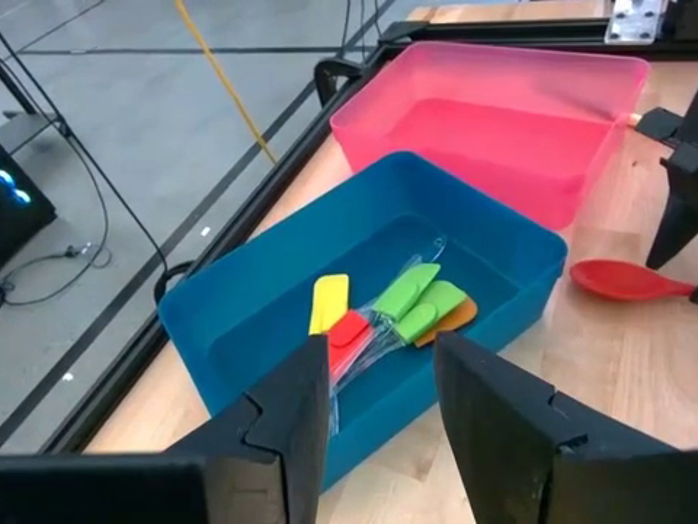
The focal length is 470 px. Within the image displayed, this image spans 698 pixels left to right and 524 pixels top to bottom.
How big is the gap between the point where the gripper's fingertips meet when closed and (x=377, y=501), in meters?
0.23

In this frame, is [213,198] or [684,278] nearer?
[684,278]

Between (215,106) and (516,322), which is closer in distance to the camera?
(516,322)

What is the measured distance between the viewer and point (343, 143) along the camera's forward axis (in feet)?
1.58

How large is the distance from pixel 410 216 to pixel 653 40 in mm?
371

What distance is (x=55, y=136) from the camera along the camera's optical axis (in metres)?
2.87

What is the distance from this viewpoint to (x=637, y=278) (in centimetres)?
34.9

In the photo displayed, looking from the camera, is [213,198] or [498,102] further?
[213,198]

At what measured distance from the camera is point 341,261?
17.15 inches

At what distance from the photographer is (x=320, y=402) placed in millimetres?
85

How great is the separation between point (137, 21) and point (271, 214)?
457.3 centimetres

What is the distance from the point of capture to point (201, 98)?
2788mm

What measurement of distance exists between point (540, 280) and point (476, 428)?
9.57 inches

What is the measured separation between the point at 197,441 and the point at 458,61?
1.872 ft

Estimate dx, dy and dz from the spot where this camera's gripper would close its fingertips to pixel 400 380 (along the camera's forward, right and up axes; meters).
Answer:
(0.234, 0.031, -0.066)

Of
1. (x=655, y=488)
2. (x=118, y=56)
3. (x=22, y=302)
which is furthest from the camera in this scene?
(x=118, y=56)

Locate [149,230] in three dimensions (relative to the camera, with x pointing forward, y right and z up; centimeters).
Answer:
(198.7, -85.8, 13.4)

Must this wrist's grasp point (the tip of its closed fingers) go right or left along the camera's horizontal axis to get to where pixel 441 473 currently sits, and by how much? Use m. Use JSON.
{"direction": "right", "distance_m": 0.052}

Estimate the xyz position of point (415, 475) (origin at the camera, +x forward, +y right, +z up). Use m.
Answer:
(0.301, 0.042, -0.137)

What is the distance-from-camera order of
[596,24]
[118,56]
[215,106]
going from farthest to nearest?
[118,56] > [215,106] > [596,24]

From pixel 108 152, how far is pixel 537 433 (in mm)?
2930

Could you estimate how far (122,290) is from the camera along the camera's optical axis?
1.76 meters

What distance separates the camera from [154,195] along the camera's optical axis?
2172 mm

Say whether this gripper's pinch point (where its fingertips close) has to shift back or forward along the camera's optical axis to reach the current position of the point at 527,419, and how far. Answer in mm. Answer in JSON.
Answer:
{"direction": "back", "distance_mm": 44}

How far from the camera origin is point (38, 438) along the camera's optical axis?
1.38 m

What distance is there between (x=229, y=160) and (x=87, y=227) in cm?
71.3

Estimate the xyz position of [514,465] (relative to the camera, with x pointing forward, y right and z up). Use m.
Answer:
(0.069, 0.024, -0.030)
